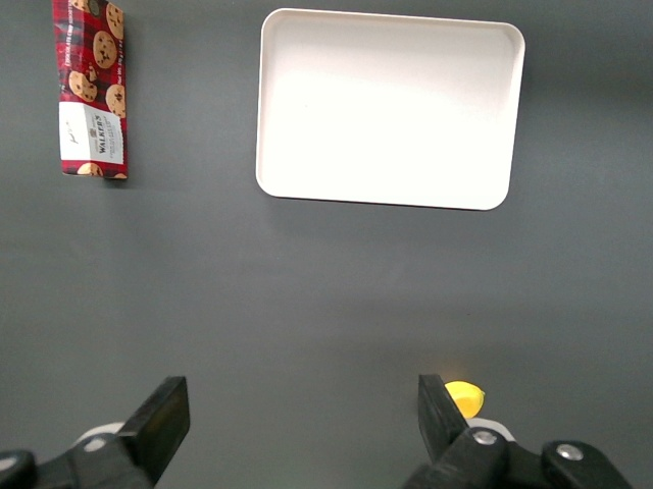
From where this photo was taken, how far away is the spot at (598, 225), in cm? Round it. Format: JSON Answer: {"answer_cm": 58}
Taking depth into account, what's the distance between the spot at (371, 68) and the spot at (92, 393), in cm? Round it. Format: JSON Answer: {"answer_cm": 66}
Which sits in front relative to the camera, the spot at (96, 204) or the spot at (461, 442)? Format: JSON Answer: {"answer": "spot at (461, 442)"}
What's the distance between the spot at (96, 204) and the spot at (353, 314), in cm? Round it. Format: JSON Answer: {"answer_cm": 42}
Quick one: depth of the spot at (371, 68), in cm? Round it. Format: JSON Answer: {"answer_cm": 55}
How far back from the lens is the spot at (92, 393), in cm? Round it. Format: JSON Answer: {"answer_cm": 63}
